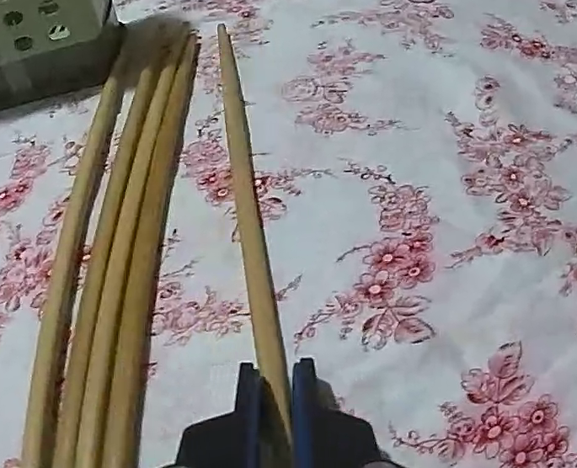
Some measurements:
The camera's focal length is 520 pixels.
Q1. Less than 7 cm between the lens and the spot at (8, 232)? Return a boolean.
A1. False

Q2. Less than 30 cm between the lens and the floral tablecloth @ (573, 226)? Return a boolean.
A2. True

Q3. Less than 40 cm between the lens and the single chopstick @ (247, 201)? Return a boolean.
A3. True

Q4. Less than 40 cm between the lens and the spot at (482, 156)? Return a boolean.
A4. True

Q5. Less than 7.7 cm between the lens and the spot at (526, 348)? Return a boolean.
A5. False

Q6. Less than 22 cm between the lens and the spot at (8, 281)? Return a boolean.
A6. True

